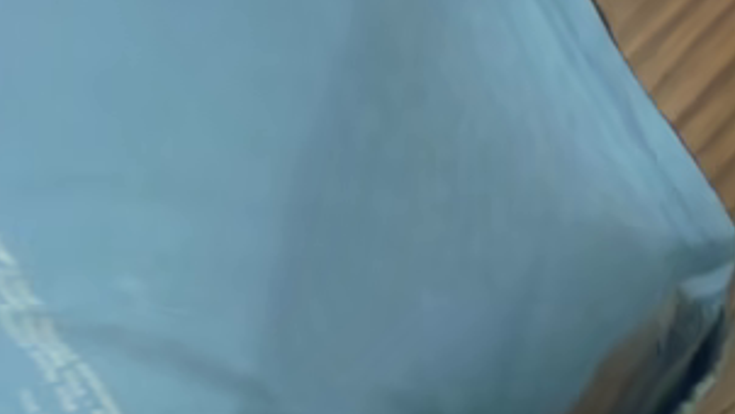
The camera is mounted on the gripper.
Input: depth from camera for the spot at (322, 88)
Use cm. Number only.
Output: 27.7
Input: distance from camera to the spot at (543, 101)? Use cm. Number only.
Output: 25.1
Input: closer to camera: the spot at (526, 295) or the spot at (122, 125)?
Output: spot at (526, 295)
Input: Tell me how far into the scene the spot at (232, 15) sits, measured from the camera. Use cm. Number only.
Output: 28.6
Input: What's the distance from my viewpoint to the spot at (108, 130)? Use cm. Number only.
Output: 31.0
